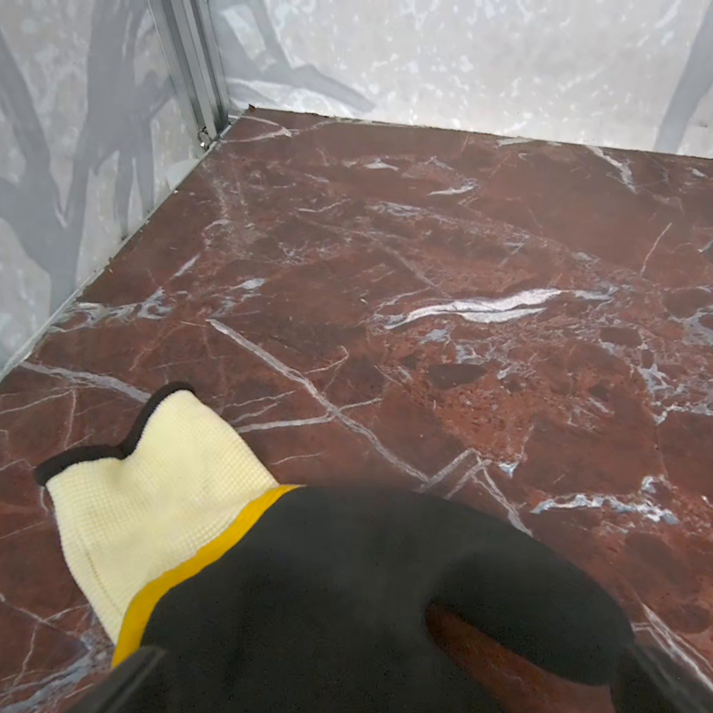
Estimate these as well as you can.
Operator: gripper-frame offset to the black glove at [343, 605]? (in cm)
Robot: Move the gripper 1.4 cm left, 2.1 cm down and 3.4 cm forward.
